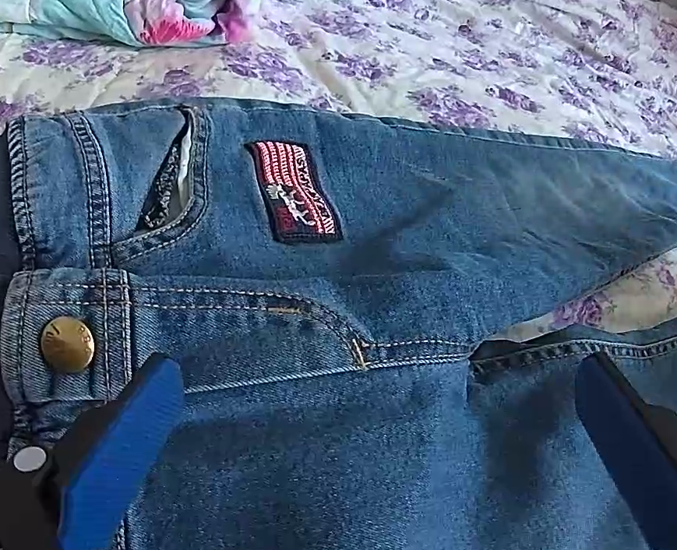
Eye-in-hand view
Do you think the surface at (115, 118) or the jeans located at (350, 337) is closer to the camera?
jeans located at (350, 337)

Less than 0.3 meters from the camera: is that where the surface at (295, 415) is?
Yes.

distance from camera to the surface at (500, 415) (meters)? Just the number.
0.179

What distance is the surface at (266, 143) from the camera at (meters)? Just the number.
0.232

Is the surface at (656, 373) in front of the surface at (414, 15), as seen from the camera?
Yes.

Taking depth into account, what's the distance between the jeans located at (350, 337) and the surface at (500, 415) (meters)? Just the number.
0.071

Estimate how far from the lens the surface at (498, 149) is. Report lengths in meters. Just the number.
0.324

